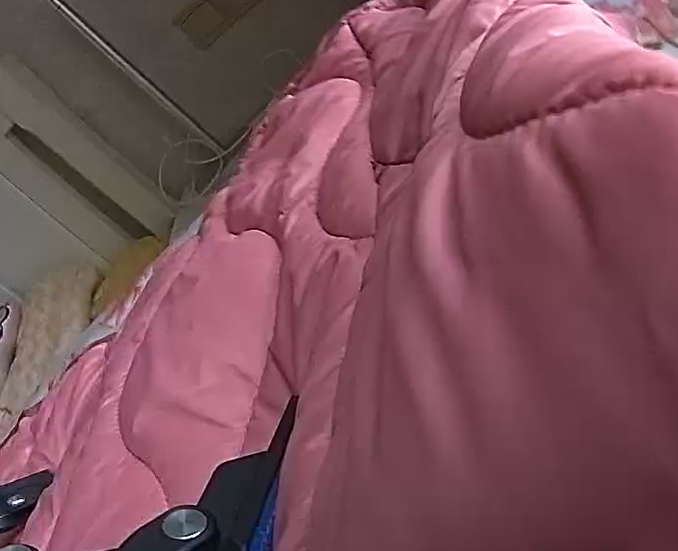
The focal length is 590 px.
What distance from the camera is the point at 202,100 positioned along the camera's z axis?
3.476 ft

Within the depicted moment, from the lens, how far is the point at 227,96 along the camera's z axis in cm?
106.1

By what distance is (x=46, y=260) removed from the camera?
3.863 ft

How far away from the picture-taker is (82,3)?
0.925 m

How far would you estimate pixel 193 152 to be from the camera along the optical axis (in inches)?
43.40

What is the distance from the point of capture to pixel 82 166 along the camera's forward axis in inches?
42.07

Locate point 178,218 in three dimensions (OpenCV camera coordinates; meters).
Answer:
(-0.295, -0.102, 1.057)

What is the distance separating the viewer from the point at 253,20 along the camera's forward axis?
0.989 m

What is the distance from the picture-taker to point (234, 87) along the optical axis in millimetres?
1053

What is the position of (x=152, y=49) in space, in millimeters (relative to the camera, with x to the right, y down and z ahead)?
(-351, -408, 995)

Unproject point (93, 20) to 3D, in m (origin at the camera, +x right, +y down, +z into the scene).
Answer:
(-0.462, -0.456, 0.947)

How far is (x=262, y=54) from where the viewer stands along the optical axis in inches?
40.39
